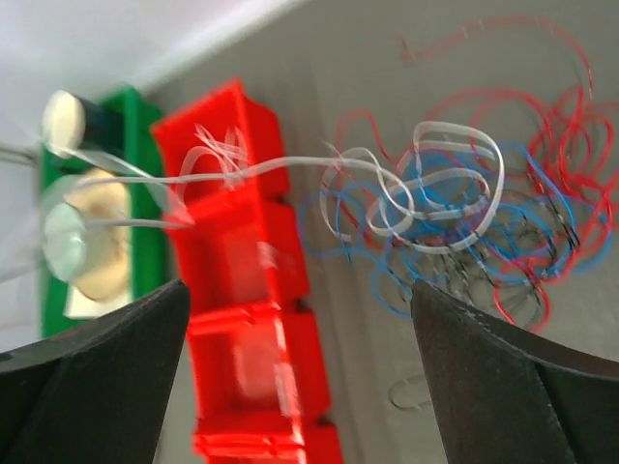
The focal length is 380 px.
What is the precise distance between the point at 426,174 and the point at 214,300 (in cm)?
30.2

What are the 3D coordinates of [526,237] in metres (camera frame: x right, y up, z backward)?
(0.185, -0.002, -0.320)

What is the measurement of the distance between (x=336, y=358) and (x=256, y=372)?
0.11 meters

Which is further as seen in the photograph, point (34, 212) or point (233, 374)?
point (34, 212)

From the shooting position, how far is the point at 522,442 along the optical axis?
7.3 cm

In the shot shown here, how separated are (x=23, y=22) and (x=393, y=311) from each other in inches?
22.84

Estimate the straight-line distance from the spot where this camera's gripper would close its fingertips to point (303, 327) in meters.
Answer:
0.26

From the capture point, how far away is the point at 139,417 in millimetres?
102

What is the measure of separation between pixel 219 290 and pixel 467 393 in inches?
16.65

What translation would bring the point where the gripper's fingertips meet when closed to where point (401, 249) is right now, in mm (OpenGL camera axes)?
(95, 6, -225)

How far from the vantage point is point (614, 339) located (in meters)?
0.29

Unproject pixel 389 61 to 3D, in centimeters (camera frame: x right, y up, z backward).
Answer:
(8.3, 18.2, -39.4)

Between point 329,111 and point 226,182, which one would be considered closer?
point 329,111

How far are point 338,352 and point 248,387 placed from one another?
0.440ft

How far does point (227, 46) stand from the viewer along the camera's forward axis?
0.51 meters

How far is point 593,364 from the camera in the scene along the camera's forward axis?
0.233 feet

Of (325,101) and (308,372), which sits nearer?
(308,372)

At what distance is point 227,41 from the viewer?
0.51 m

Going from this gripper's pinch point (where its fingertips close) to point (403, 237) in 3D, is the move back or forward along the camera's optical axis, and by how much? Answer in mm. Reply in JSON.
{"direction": "forward", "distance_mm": 225}

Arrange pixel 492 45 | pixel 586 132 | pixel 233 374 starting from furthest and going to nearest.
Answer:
pixel 233 374 > pixel 492 45 > pixel 586 132

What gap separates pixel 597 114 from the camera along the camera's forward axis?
0.988ft

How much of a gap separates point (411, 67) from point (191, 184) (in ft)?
1.02

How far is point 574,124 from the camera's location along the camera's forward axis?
0.31 metres

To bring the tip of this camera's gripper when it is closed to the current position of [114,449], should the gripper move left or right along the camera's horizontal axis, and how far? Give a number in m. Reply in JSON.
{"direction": "left", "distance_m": 0.043}

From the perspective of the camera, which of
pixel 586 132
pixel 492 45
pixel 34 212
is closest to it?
pixel 586 132

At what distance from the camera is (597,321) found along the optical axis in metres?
0.29

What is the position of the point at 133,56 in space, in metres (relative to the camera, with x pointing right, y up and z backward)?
(-0.268, 0.274, -0.574)
